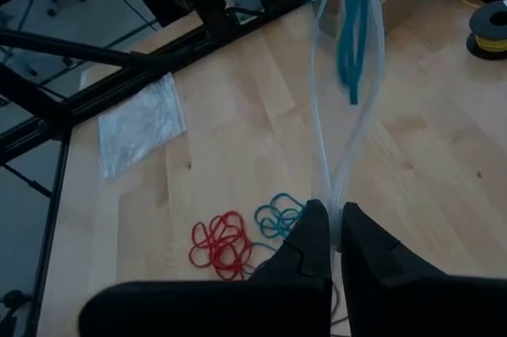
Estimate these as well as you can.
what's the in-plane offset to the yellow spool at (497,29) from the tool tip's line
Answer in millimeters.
right 222mm; up 75mm
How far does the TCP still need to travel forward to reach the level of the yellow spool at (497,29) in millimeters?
301mm
